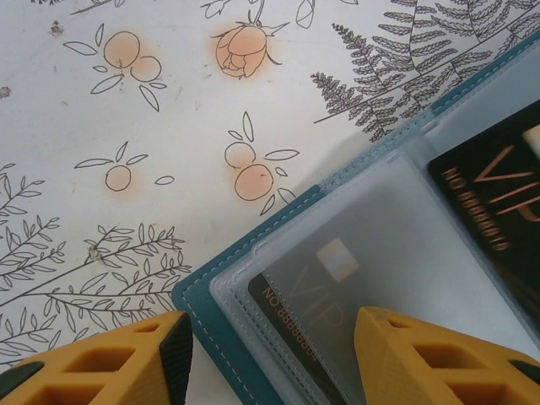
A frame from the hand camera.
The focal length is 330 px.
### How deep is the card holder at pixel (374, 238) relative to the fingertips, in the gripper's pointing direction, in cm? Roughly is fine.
The remaining forward travel before the fingers are even with the card holder at pixel (374, 238) is 1 cm.

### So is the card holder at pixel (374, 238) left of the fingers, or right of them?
For alignment with the card holder at pixel (374, 238), the direction of travel is right.

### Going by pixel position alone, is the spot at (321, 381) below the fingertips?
Yes.

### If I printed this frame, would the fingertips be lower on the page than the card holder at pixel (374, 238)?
Yes.

